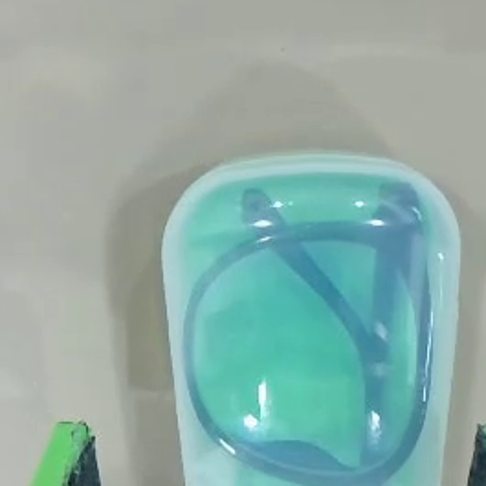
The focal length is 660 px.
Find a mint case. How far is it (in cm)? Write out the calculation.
Location: (314, 378)
Opposite edges: (178, 414), (448, 414)
Span in the image = 448 - 178 = 270 px
Actual span ~ 6.0 cm
Depth = focal length * actual span / span in the image = 660 * 6.0 / 270 = 14.7 cm
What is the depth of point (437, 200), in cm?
13.6
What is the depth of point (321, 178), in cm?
13.1
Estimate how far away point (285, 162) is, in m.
0.14
